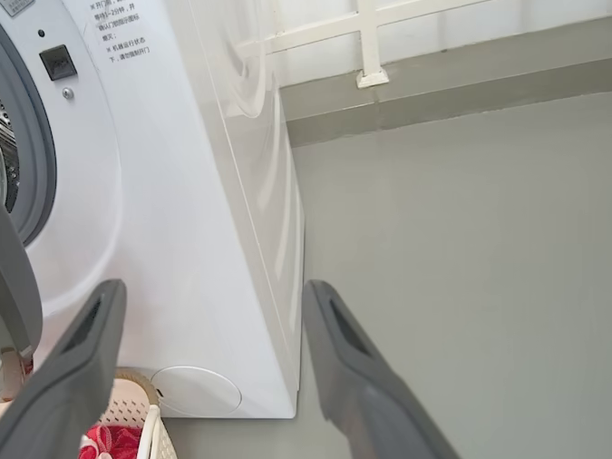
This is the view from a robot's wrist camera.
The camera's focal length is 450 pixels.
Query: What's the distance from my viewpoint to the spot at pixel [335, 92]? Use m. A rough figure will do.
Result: 1.16
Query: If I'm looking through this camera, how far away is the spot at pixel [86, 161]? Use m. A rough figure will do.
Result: 0.34
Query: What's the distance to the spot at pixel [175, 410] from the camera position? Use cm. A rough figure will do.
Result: 52
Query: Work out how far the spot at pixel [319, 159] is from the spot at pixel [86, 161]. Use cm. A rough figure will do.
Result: 75
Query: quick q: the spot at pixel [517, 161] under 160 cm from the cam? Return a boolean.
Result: True
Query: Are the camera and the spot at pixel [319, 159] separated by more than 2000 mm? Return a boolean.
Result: False
